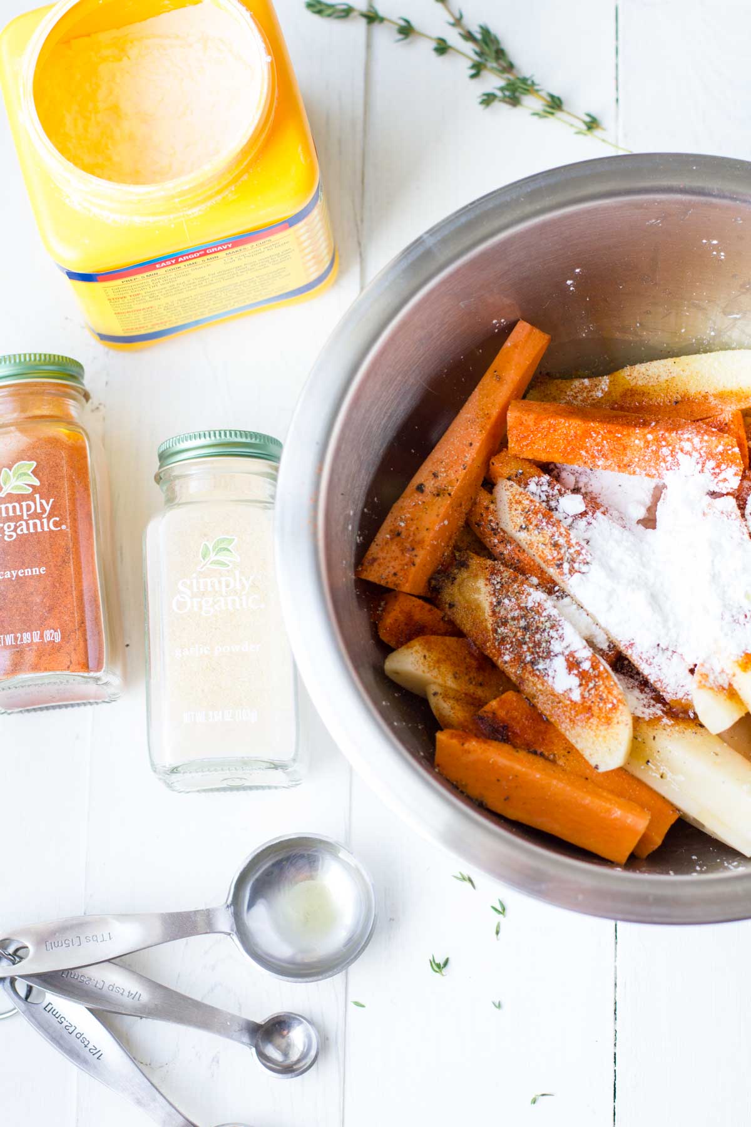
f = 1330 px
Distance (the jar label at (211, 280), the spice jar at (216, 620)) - 10.8 cm
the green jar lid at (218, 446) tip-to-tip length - 3.8 cm
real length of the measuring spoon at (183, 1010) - 9.5 cm
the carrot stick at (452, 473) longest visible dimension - 8.8 cm
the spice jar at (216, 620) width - 4.1 cm
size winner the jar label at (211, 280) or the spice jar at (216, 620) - The spice jar
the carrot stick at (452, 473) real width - 1.7 cm
